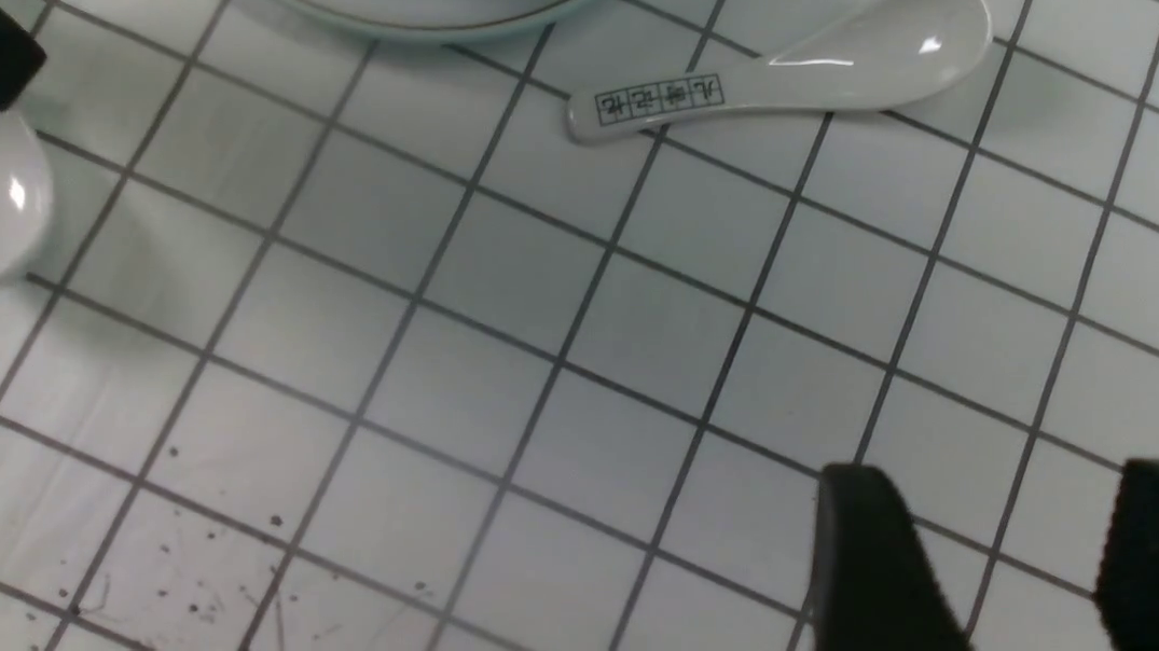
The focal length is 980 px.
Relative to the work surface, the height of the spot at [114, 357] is 0 mm.
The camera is 300 mm above the work surface.
